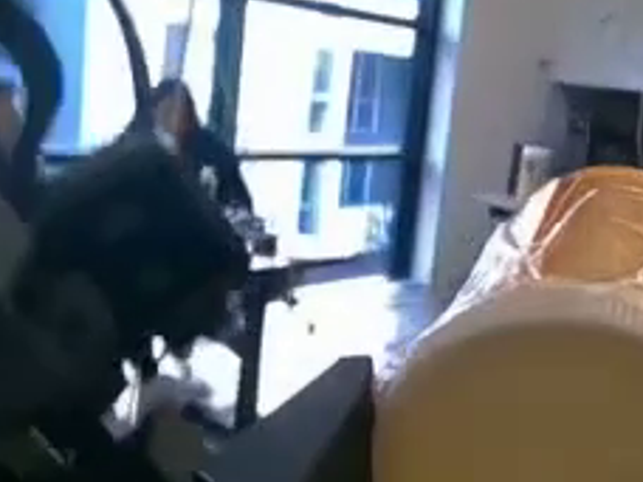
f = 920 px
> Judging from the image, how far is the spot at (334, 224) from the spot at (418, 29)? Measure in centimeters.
Best guess: 111.0 cm.
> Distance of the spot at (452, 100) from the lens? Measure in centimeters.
Its depth is about 481.1 cm.
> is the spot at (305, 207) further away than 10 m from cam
No
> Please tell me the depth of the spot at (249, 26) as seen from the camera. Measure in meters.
Around 4.305 m.
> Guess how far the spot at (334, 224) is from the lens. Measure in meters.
Estimated at 4.860 m.
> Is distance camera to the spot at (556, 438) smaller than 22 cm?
Yes
